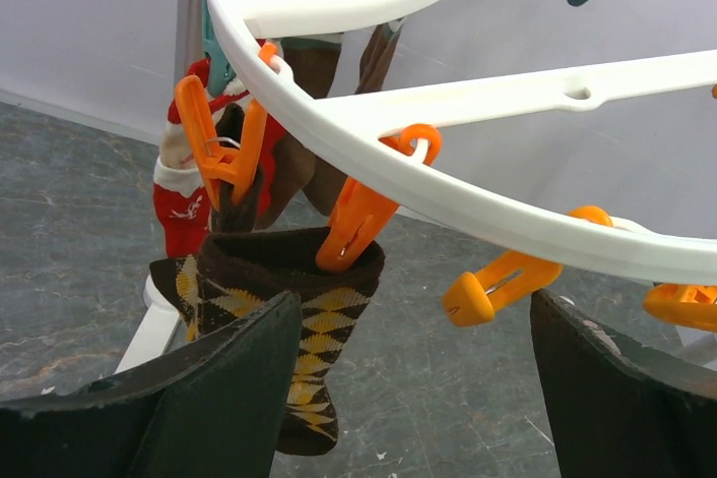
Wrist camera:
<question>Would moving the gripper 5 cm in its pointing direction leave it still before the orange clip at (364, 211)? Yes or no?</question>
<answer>no</answer>
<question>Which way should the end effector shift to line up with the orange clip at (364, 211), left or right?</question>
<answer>Left!</answer>
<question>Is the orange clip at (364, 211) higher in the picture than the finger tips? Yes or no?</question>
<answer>Yes</answer>
